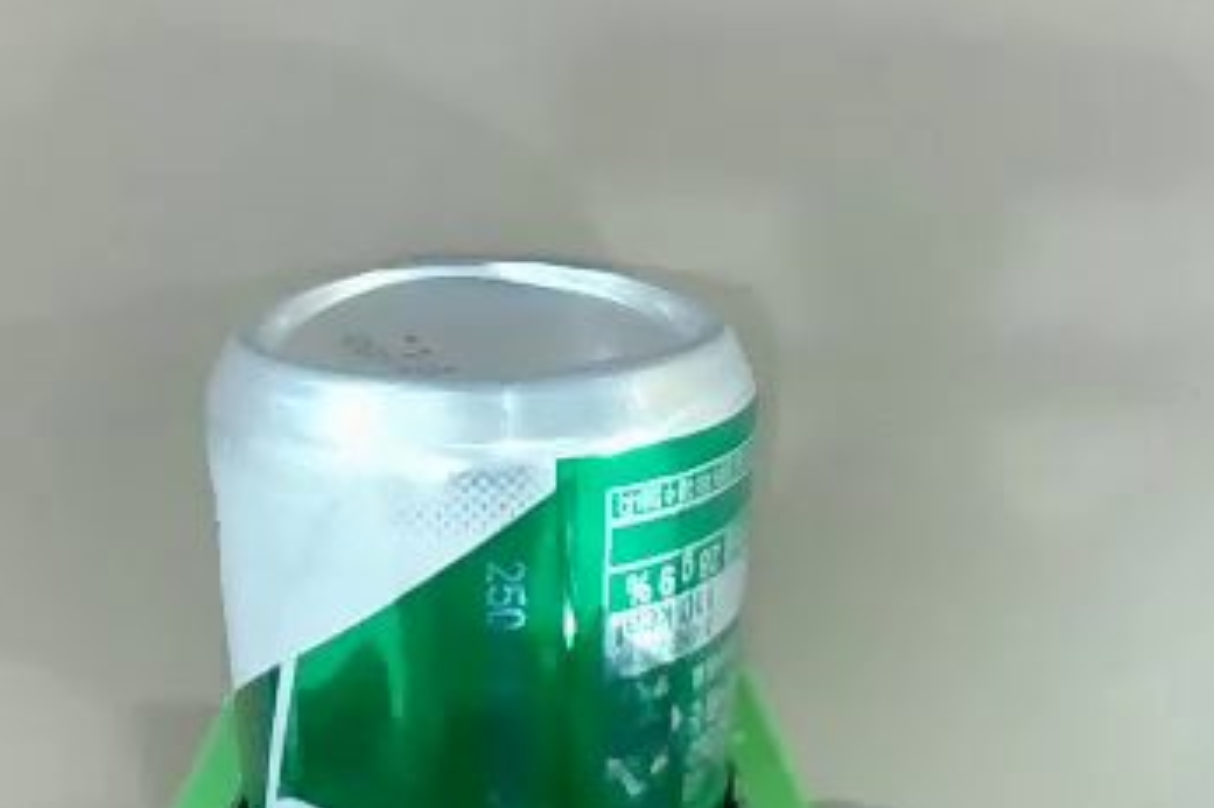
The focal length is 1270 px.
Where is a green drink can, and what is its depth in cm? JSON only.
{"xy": [481, 463], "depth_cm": 9.3}
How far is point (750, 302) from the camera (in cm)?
13.6
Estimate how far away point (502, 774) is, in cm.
9.9
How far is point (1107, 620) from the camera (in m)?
0.142
